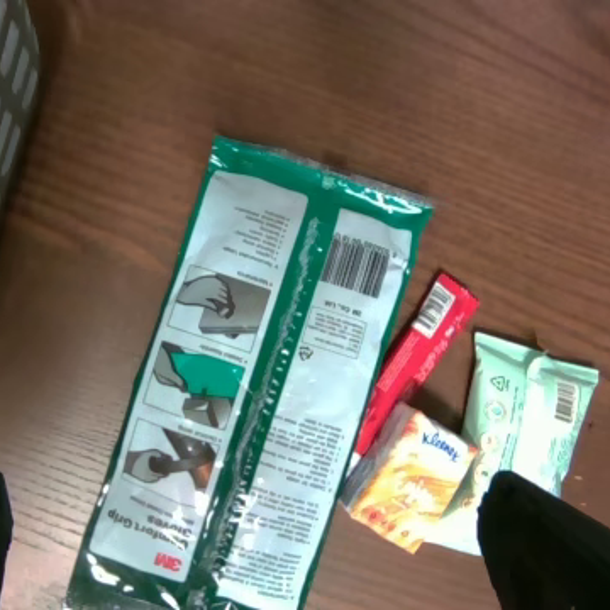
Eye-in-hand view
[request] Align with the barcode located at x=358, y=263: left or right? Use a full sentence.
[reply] In this image, the barcode located at x=358, y=263 sits on the gripper's right.
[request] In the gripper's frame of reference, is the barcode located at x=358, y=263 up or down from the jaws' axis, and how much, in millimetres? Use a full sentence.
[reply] In the gripper's frame, the vertical correction needed to align with the barcode located at x=358, y=263 is 50 mm down.
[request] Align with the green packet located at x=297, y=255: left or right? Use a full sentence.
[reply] In this image, the green packet located at x=297, y=255 sits on the gripper's right.
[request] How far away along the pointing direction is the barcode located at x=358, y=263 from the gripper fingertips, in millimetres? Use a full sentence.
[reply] Ignoring sideways offset, the barcode located at x=358, y=263 is ahead of the fingertips along the gripper's axis by 235 mm.
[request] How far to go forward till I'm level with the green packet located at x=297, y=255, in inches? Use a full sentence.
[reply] Measured along the approach axis, the fingertips are short of the green packet located at x=297, y=255 by 9.3 in.
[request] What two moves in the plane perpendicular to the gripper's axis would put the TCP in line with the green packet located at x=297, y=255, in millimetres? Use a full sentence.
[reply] To line the gripper up with the green packet located at x=297, y=255 in its own frame, it should move 32 mm to the right and 45 mm down.
